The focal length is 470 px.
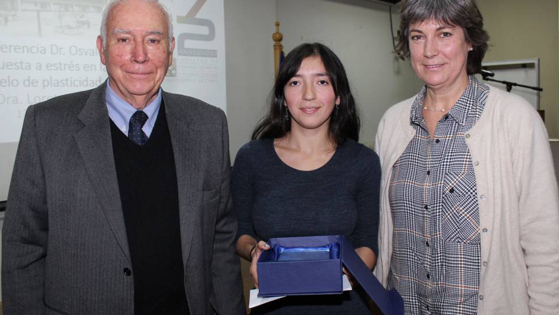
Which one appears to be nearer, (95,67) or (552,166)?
(552,166)

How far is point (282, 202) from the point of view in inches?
58.9

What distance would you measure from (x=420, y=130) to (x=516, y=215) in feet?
1.24

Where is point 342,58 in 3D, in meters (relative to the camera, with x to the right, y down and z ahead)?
(0.73, -1.16, 5.51)

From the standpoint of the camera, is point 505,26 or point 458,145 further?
point 505,26

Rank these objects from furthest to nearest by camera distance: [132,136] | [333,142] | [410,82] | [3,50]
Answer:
1. [410,82]
2. [3,50]
3. [333,142]
4. [132,136]

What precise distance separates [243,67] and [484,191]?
305cm

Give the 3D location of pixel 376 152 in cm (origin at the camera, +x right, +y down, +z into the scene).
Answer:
(35, -2, 169)

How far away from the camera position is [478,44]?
1.47m

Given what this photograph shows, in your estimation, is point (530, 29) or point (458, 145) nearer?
point (458, 145)

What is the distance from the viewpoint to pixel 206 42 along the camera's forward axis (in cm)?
381

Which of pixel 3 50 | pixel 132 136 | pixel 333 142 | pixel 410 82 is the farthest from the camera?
pixel 410 82

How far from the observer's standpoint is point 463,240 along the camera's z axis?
4.47ft

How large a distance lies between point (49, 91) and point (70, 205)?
2108 mm

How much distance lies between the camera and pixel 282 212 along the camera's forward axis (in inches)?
58.6

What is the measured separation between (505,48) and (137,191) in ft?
18.4

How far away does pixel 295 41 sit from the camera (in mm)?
4879

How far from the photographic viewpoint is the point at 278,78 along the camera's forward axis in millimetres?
1642

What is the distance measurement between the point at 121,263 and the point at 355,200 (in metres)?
0.75

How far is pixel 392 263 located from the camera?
1.55 meters

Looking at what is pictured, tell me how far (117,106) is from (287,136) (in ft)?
2.06

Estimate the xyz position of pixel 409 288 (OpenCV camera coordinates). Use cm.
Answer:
(40, 40, 146)

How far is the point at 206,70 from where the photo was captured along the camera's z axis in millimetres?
3820
